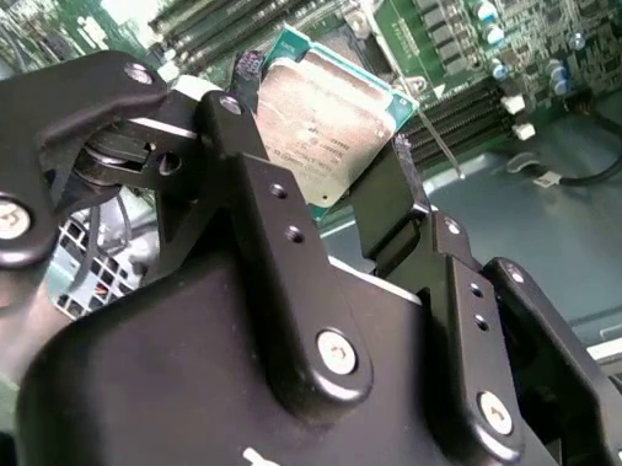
In camera coordinates, the spot at [162, 62] has a depth of 0.25 m.
Along the optical axis, the spot at [124, 22] is offset behind the spot at [443, 231] by 0.12 m.
From the lens, the spot at [552, 454] is about 0.10 m away.
The spot at [540, 379] sits 0.11 m from the camera.
Measured from the camera, the spot at [546, 360] is 0.11 m away.
The camera depth at the spot at [219, 111] is 0.11 m.
